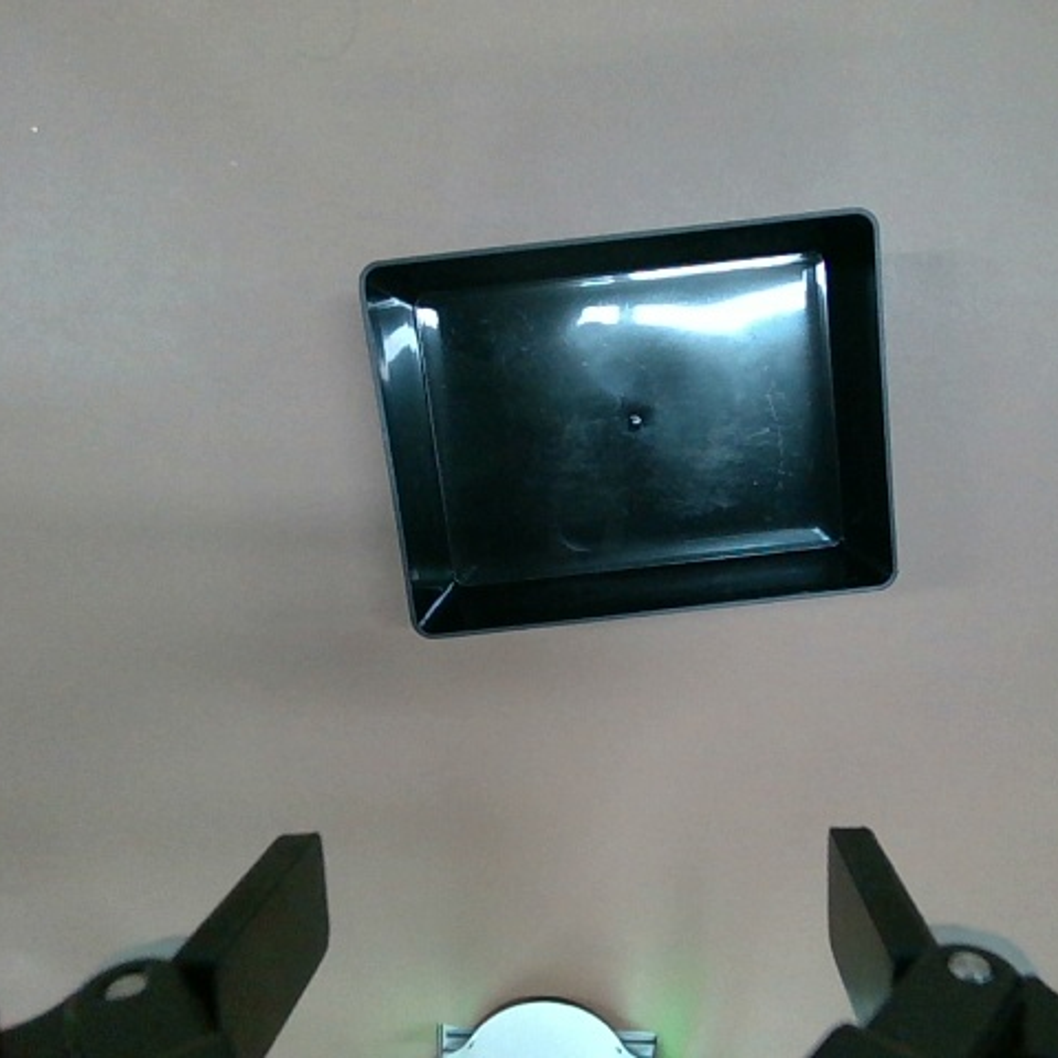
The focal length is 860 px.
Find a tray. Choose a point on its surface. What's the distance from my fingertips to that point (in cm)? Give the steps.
Where the fingertips would meet: pixel (577, 843), depth ≈ 16.4 cm
Tray: pixel (635, 424), depth ≈ 64.0 cm
Ahead = object depth - fingertip depth = 64.0 - 16.4 = 47.6 cm
Right of the fingertips ≈ 1.2 cm
Down from the fingertips ≈ -14.1 cm
Straight-line distance = sqrt(ahead^2 + right^2 + down^2) = sqrt(47.6^2 + 1.2^2 + (-14.1)^2) = 49.7 cm
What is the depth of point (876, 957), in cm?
11.9
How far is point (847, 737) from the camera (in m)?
0.68
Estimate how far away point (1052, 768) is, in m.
0.69
